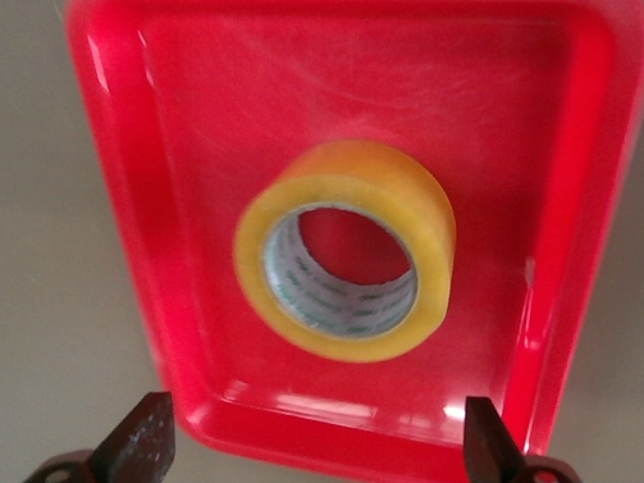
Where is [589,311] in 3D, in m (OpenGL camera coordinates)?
(0.155, -0.041, -0.276)

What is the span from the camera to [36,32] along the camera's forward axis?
28.9 cm

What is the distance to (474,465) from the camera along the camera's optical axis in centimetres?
13.4

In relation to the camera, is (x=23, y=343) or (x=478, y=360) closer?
(x=478, y=360)

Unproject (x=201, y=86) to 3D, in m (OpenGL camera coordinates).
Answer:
(-0.066, 0.085, -0.274)

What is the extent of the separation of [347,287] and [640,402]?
19.7 centimetres

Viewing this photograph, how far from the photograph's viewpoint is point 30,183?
1.147 ft

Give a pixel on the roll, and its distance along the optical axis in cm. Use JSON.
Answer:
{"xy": [343, 249], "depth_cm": 30.4}

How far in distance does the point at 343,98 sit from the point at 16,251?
0.29 metres

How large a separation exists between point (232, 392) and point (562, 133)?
0.30 m

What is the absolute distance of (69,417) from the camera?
0.48 m

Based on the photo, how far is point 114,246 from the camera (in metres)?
0.36

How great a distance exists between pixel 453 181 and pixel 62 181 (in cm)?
25.6

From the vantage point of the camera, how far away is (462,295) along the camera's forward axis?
29.4cm

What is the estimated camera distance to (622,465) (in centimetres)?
32.5

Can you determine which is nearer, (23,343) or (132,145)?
(132,145)

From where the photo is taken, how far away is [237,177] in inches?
11.76

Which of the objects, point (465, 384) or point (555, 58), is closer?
point (555, 58)

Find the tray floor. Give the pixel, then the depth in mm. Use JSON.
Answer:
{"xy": [507, 109], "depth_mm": 233}
